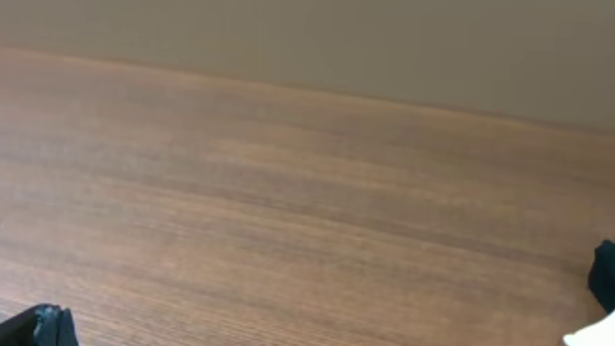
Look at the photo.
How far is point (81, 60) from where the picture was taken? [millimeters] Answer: The depth of point (81, 60) is 740 mm.
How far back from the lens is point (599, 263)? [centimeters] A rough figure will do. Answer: Point (599, 263) sits 37 cm from the camera.
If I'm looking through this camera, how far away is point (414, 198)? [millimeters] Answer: The camera sees point (414, 198) at a depth of 473 mm.
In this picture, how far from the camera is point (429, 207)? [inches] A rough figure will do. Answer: Point (429, 207) has a depth from the camera of 18 in.
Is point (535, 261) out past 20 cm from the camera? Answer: Yes
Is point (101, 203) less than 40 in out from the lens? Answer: Yes
